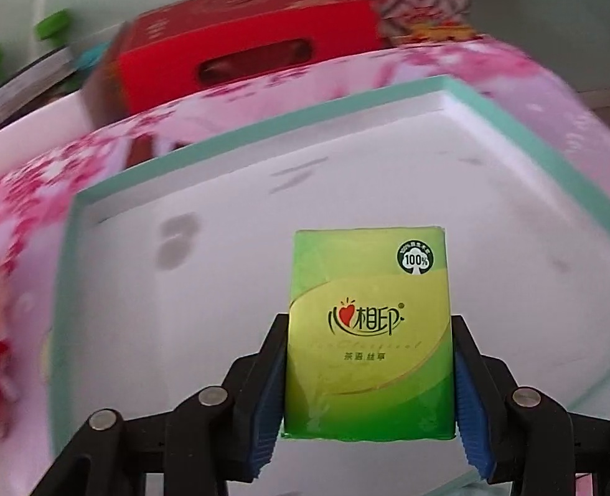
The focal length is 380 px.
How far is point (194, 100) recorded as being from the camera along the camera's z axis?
0.344 metres

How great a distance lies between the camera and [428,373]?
3.61 inches

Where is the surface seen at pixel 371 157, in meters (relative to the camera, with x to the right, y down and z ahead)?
(0.044, -0.061, 0.249)

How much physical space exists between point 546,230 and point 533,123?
0.123 m

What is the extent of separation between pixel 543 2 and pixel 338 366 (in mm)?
1063

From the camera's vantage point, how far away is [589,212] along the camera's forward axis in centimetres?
17.0

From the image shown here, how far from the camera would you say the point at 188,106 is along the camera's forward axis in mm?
338

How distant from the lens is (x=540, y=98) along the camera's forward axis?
0.275 m

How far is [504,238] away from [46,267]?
305 millimetres

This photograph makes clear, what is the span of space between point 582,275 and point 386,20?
48.2 centimetres

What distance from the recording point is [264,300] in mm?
192

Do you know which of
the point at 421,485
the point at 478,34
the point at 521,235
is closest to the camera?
the point at 421,485

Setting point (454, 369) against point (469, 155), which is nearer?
point (454, 369)

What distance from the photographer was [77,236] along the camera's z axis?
0.223 metres

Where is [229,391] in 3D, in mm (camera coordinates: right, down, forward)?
(-18, 33, 84)

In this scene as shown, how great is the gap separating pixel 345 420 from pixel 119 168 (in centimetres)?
28.4

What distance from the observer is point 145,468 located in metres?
0.070

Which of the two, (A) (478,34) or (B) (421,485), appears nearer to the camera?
(B) (421,485)

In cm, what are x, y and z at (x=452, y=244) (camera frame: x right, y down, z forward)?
(7.8, -0.1, 19.3)

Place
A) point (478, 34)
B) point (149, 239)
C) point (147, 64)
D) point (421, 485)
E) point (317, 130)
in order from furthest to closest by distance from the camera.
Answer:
point (478, 34)
point (147, 64)
point (317, 130)
point (149, 239)
point (421, 485)

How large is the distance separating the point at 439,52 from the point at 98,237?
36.8 centimetres

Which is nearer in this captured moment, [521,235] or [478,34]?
[521,235]

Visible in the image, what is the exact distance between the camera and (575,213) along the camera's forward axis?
180 millimetres
